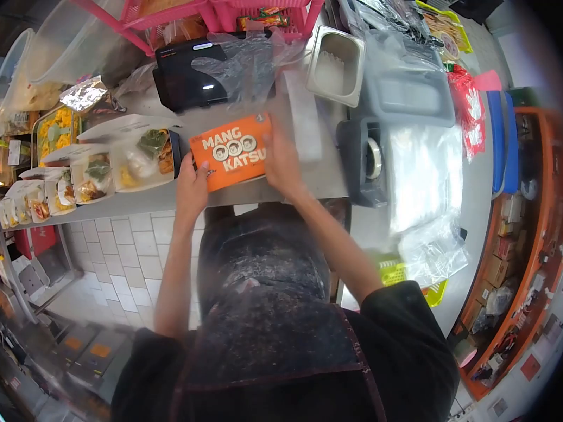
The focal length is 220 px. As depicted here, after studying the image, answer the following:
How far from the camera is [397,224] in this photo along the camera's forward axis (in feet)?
1.71

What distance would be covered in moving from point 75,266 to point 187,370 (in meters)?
1.91

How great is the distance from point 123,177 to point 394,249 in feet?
2.46

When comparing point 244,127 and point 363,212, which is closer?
point 244,127

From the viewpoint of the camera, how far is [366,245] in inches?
24.02

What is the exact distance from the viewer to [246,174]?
0.44m

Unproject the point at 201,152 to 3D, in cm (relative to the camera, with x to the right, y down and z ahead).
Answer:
(-16.2, -12.1, 41.1)

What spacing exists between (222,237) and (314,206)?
27.6cm

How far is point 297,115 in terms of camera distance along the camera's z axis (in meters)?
0.41

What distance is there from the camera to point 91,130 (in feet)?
0.97

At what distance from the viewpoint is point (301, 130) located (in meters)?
0.42

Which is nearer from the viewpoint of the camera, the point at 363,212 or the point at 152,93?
the point at 152,93

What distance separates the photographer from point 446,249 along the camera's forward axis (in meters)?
0.53

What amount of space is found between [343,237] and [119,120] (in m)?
0.49

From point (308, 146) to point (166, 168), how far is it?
32.2cm

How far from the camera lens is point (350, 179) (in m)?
0.49

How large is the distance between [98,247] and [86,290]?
461 millimetres

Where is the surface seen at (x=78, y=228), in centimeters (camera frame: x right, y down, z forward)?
(-157.6, 12.5, 112.7)

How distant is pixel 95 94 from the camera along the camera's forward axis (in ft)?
1.04

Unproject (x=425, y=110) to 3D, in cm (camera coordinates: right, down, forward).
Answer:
(36.8, -25.2, 41.3)
